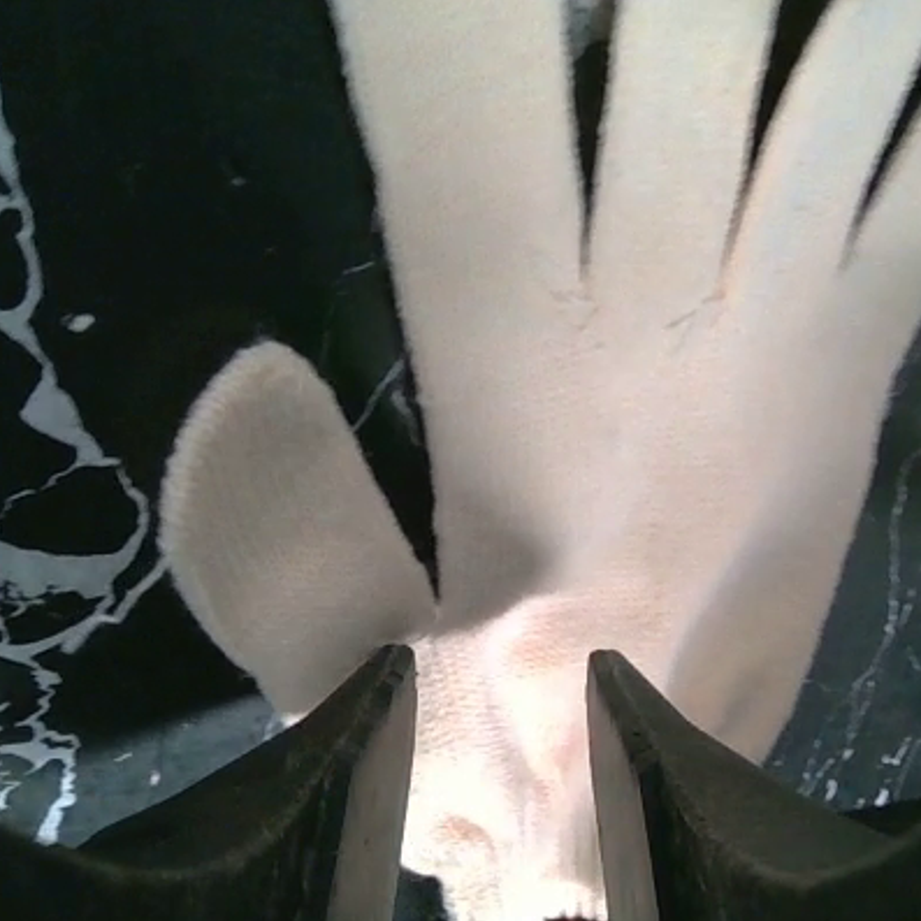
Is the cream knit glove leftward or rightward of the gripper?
right
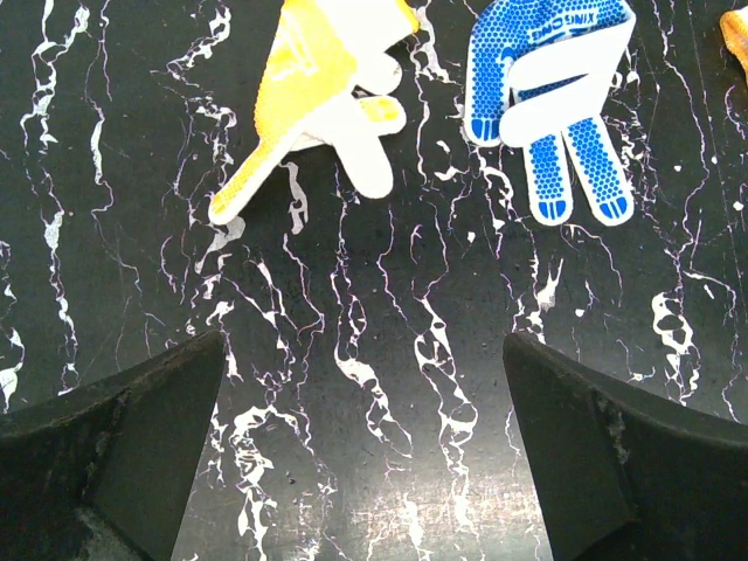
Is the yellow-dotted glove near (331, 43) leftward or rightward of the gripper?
left
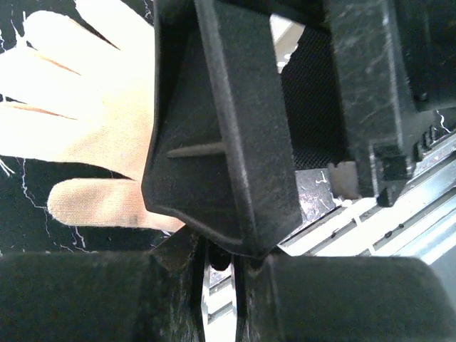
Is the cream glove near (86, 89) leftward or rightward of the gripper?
left
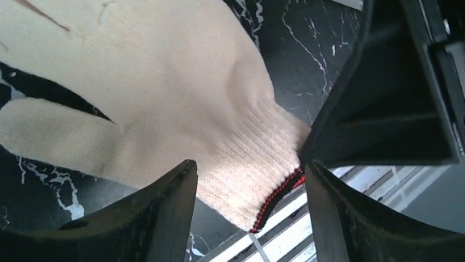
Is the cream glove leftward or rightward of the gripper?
left
